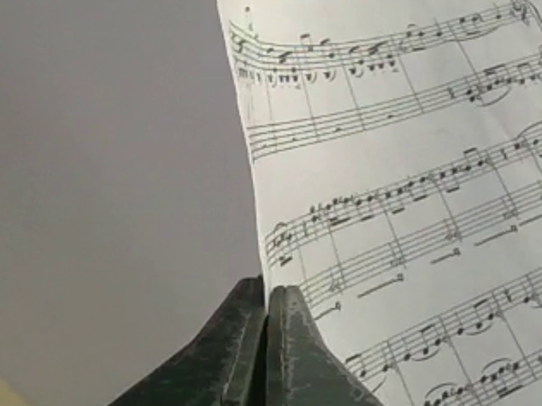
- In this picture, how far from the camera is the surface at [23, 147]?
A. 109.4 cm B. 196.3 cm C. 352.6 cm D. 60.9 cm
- D. 60.9 cm
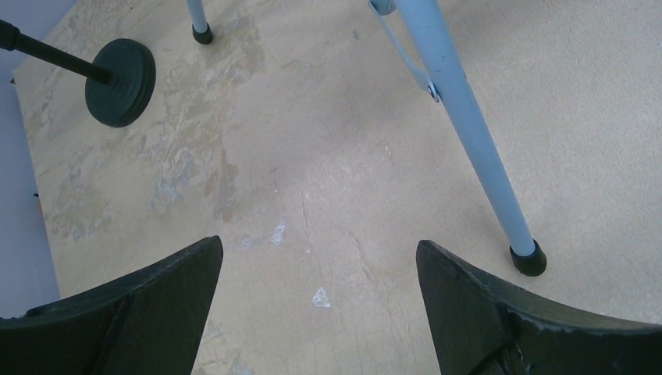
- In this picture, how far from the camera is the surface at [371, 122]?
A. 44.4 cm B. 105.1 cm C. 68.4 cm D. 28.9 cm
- D. 28.9 cm
